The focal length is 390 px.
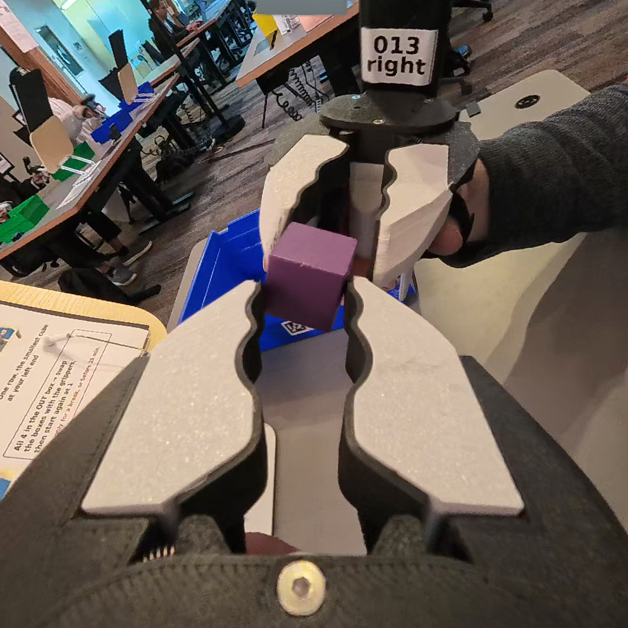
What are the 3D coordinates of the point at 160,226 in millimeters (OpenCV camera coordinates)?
(-1341, -758, 3348)

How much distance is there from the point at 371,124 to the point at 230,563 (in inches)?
7.83

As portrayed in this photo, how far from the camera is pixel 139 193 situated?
3.109 m

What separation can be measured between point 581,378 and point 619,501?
0.100 metres

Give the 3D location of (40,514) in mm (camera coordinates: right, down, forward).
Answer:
(-42, 31, 59)

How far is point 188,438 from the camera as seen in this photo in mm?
72

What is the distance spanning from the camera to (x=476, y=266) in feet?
1.537

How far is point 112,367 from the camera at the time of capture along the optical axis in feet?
1.141

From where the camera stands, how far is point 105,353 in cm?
35.6

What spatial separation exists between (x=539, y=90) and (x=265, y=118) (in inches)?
141.93

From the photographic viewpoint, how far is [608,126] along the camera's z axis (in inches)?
11.92

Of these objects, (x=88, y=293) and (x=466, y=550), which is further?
(x=88, y=293)

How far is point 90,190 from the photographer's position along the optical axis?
6.993 ft

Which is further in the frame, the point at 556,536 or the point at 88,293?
the point at 88,293

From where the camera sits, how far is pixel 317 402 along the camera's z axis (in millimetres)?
453

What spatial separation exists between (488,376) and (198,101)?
17.264 ft

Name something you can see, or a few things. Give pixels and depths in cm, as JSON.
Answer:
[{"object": "blue bin", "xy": [227, 269], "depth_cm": 64.3}, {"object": "purple cube", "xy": [308, 274], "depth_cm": 12.3}, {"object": "grey table", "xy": [596, 354], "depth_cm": 34.6}]

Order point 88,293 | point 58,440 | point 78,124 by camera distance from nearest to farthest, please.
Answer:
1. point 58,440
2. point 88,293
3. point 78,124
